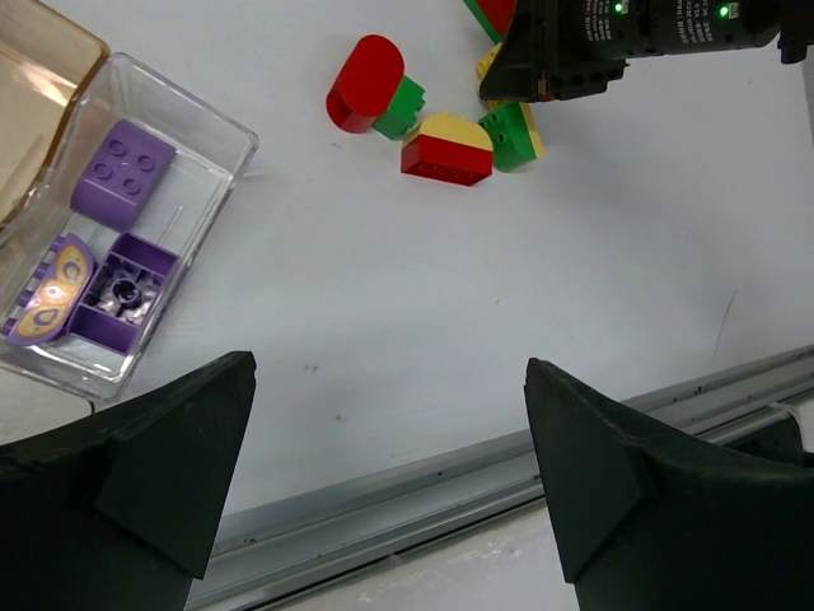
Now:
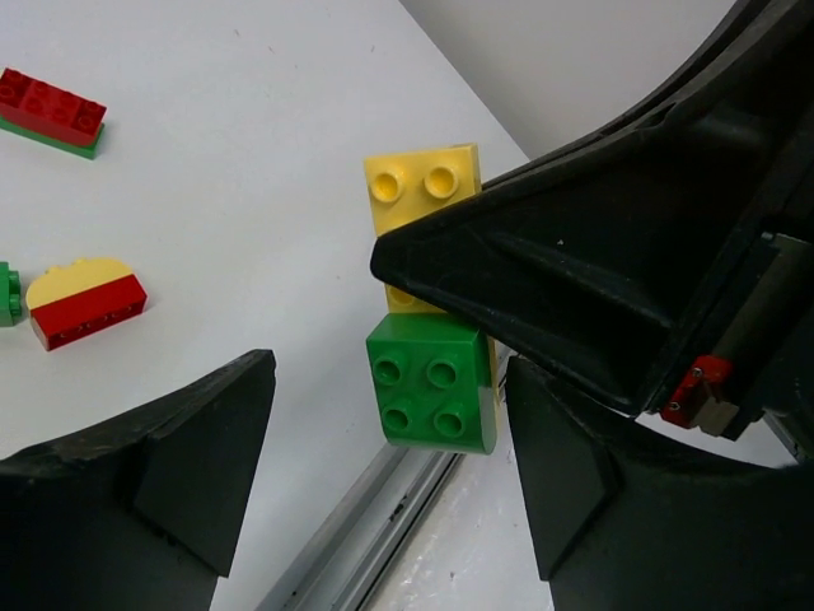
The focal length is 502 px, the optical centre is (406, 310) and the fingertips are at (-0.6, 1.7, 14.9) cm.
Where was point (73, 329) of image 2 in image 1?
[430, 165]
